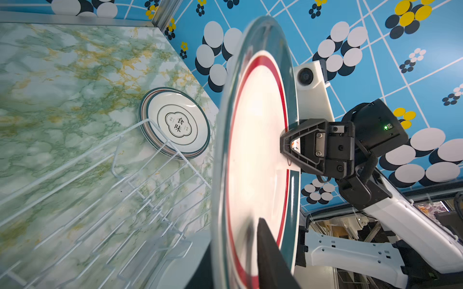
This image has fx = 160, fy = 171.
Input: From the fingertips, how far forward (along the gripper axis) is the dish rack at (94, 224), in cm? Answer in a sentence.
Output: Projected onto the approach axis, the distance from the fingertips to the dish rack at (94, 224) comes to 11.5 cm.
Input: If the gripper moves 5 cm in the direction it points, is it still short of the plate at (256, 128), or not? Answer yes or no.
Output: no
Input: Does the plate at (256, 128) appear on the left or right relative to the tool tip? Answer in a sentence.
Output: To bring the tool in line with the plate at (256, 128), nudge it right.
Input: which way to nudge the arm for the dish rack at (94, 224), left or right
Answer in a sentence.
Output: To bring the tool in line with the dish rack at (94, 224), nudge it left.
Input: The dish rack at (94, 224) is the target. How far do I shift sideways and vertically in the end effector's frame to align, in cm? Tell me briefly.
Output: It's 23.7 cm left and 15.3 cm down.
